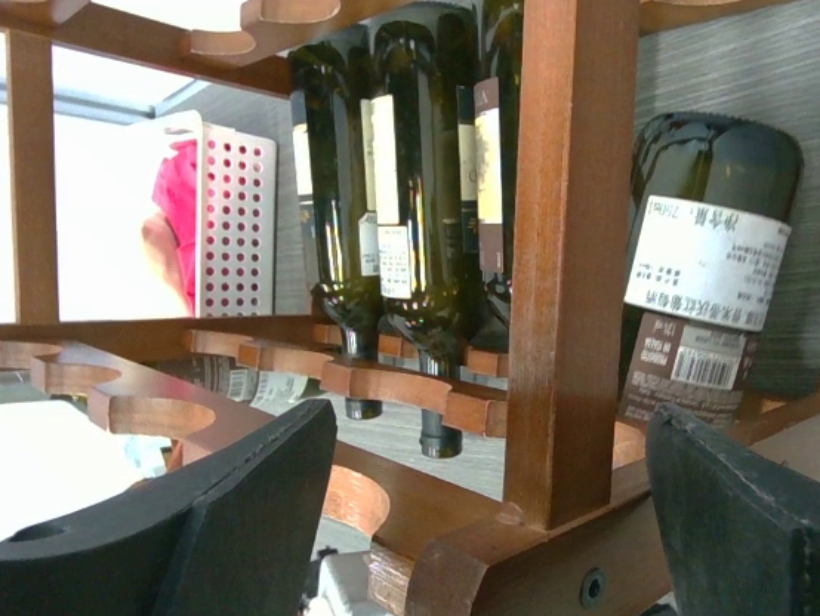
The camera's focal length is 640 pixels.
Q: From the camera's view, if the gripper moved a little leftward, would the space between it and the green wine bottle at (717, 163) get larger or smaller? Answer in JSON.
A: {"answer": "larger"}
Q: To centre the green wine bottle at (717, 163), which direction would be productive to pan, right or left? Answer in JSON.
A: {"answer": "right"}
